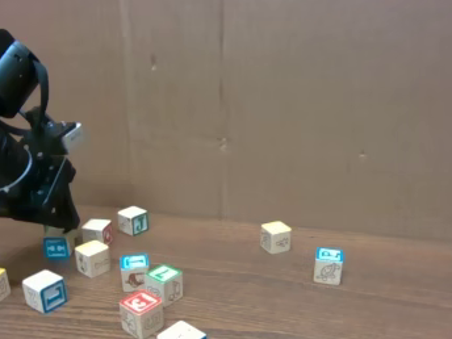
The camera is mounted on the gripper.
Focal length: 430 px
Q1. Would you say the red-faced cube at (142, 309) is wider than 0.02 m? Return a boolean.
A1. true

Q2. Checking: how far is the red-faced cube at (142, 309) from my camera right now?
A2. About 0.392 m from the camera.

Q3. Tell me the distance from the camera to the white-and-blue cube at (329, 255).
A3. Depth: 0.478 m.

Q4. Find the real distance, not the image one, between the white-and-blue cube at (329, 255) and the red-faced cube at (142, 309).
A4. ~0.217 m

